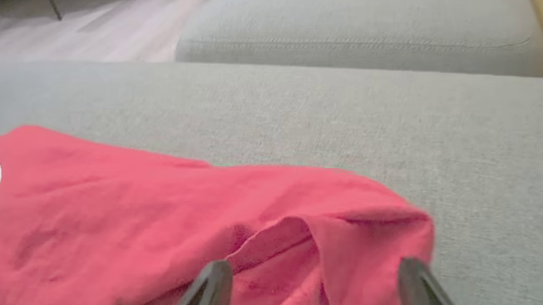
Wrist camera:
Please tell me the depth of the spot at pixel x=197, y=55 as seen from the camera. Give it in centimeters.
67.8cm.

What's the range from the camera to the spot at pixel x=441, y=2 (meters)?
0.618m.

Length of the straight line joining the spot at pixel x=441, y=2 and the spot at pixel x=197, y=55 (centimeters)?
36.7cm.

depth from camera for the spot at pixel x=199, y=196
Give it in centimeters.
20.7cm.

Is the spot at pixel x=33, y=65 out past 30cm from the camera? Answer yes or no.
Yes.

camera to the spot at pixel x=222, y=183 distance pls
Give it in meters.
0.210m.

